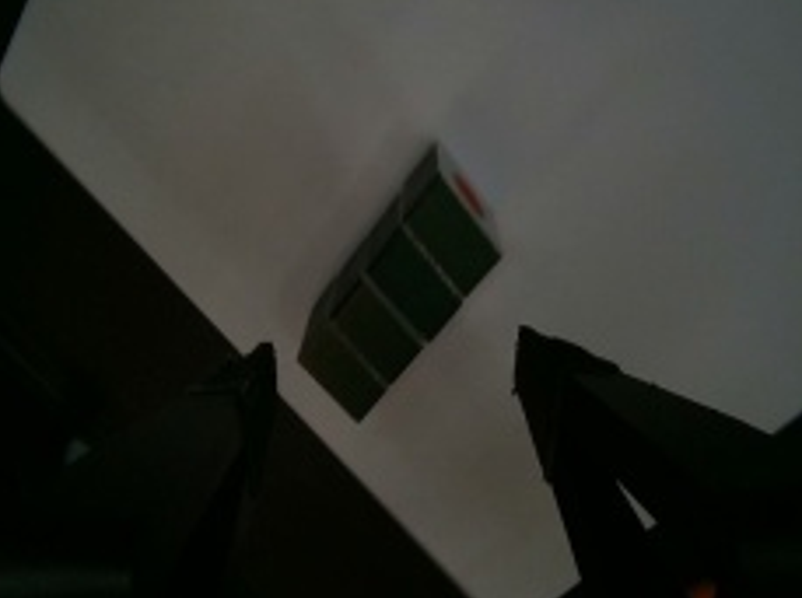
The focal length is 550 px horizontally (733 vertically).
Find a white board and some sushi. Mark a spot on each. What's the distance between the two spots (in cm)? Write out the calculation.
White board: pixel (576, 64), depth ≈ 21.7 cm
Sushi: pixel (397, 288), depth ≈ 22.5 cm
Offset in the image plane ≈ 9.7 cm
Depth offset = 22.5 - 21.7 = 0.8 cm
Total distance = √(offset in the image plane² + depth offset²) = √(9.7² + 0.8²) = 9.7 cm
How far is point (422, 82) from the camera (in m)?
0.225
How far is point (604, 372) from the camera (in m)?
0.112
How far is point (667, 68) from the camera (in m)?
0.214
